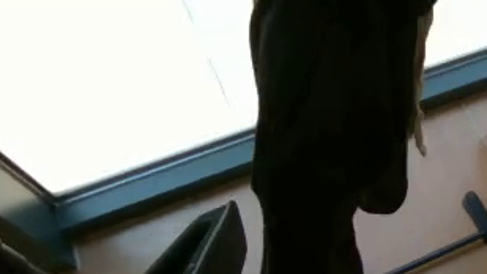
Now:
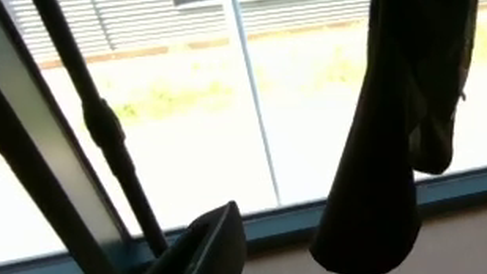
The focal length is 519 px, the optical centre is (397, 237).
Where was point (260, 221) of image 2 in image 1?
[197, 159]
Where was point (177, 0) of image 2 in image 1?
out of view
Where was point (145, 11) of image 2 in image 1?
out of view
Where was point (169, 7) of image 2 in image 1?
out of view
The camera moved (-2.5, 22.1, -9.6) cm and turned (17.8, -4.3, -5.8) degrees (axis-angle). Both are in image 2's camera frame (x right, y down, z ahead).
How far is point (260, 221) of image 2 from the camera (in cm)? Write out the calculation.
In image 1: (197, 159)
Lens distortion: small
With the camera's turn undone = (197, 159) rotated by (-17.8, 4.3, 5.8) degrees = (242, 304)
Parallax in y = 304 - 221 = 83 px
Pixels from centre = 304 - 237 = 67 px
Depth = (focal length * move down - pixels from centre * move ahead) / parallax = (519 * 22.1 - 67 * (-9.6)) / 83 = (11469.9 - (-643.2)) / 83 = 12113.1 / 83 = 145.9 cm
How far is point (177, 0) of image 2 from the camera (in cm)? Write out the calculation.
In image 1: out of view, so can't triangulate
Depth ~ 103.6 cm
